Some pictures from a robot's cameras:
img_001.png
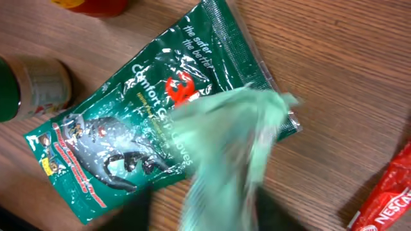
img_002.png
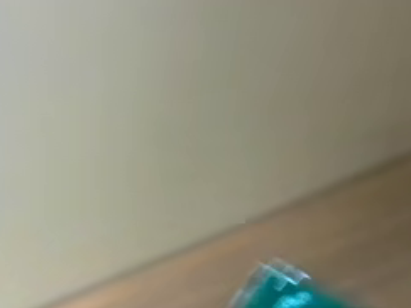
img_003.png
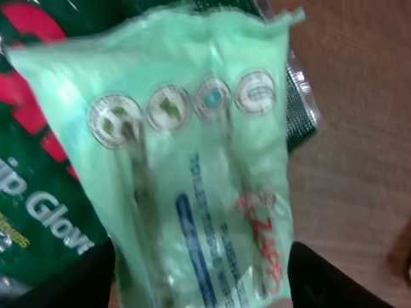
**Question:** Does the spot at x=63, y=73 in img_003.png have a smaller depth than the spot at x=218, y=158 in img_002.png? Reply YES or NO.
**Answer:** YES

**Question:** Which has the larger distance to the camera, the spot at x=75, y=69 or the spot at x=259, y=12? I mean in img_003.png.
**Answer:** the spot at x=259, y=12

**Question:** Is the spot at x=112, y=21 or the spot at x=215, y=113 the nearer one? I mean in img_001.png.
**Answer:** the spot at x=215, y=113

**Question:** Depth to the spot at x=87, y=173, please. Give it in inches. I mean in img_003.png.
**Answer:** around 3.2 in

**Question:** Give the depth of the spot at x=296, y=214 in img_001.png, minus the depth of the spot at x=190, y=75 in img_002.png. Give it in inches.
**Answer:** -10.3 in

